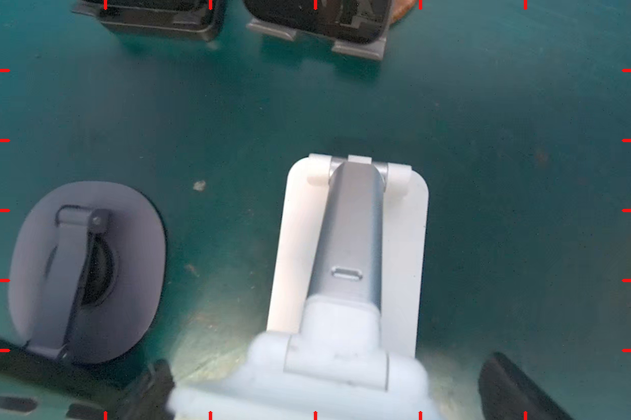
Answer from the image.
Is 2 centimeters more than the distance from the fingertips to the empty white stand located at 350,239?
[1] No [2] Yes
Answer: [1]
